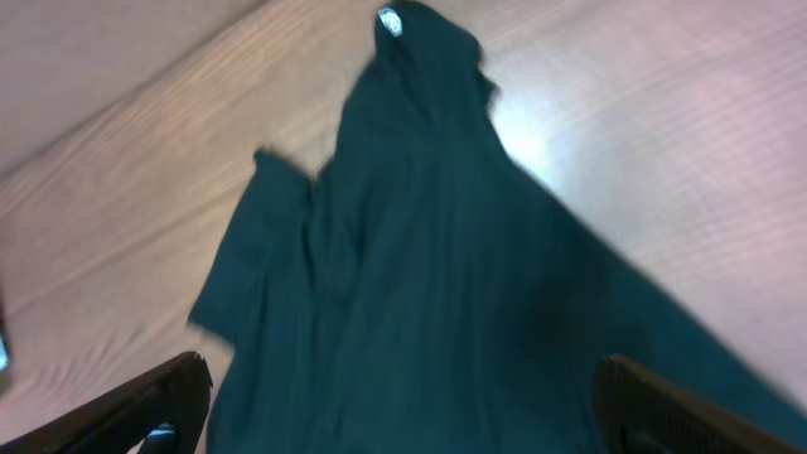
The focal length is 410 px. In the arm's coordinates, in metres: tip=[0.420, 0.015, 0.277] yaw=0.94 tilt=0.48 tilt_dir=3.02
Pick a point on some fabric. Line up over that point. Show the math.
Fabric: at (421, 304)
Spot straight below the gripper: (478, 261)
Error right in the image ≈ -0.052 m
Error up in the image ≈ -0.043 m
Image right, in the arm's axes = (cos(yaw), sin(yaw)) = (cos(0.94), sin(0.94)) = (0.590, 0.808)
Image up, in the arm's axes = (-sin(yaw), cos(yaw)) = (-0.808, 0.590)
Move = error right · image right + error up · image up = -0.052 · (0.590, 0.808) + (-0.043) · (-0.808, 0.590) = (0.004, -0.067) m
Goal = tip + move = (0.420, 0.015) + (0.004, -0.067) = (0.424, -0.052) m
Distance to move = √(0.004² + (-0.067)²) = 0.067 m
Lined up to begin with (within 0.02 m)? 0.067 ≥ 0.02, so no
